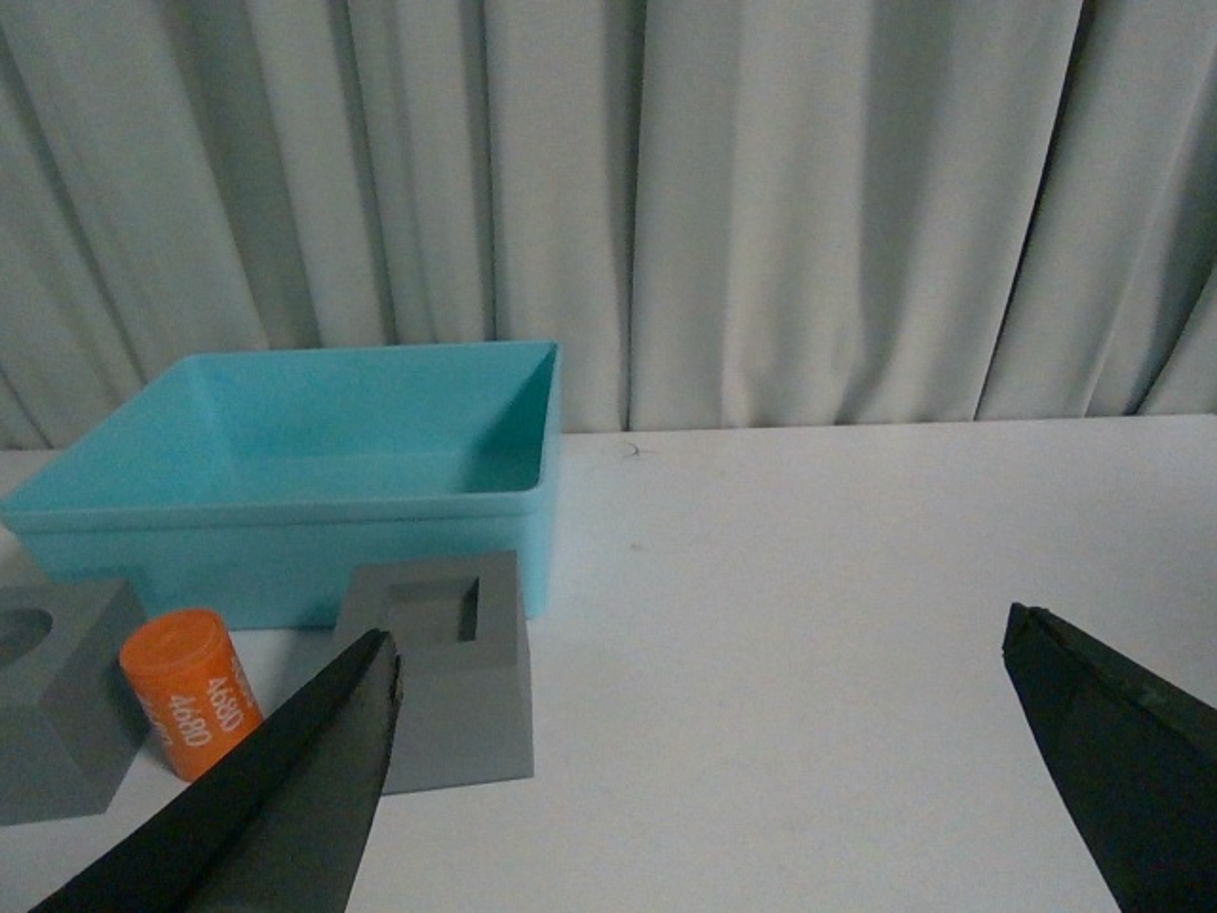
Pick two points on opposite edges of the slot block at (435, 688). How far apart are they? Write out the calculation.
True span ≈ 11.6 cm
Opposite edges: (423, 561), (446, 787)
Span in the image = √((446 - 423)² + (787 - 561)²) = 227 px
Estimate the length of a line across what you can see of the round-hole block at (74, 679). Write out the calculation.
True span ≈ 11.6 cm
Opposite edges: (74, 584), (74, 816)
Span in the image = 816 - 584 = 232 px
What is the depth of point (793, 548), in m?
0.556
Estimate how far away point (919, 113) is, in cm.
55.7
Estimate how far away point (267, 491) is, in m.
0.631
